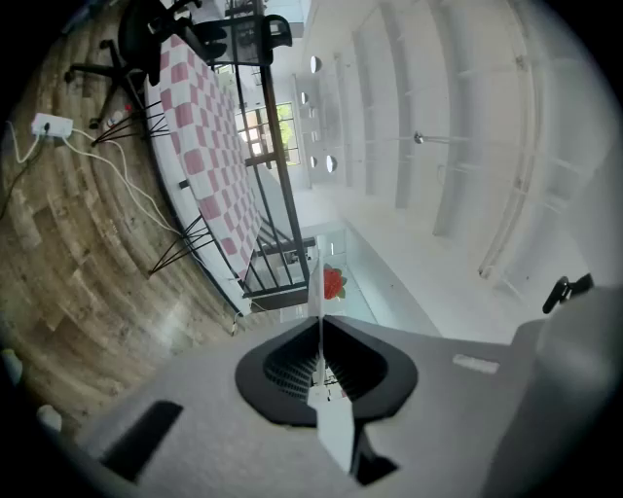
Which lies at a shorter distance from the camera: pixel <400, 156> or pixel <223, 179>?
Pixel <223, 179>.
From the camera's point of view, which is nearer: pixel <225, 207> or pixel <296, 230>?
Pixel <225, 207>.
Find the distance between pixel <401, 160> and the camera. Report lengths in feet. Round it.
11 feet.
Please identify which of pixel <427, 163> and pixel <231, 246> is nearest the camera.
Pixel <231, 246>.
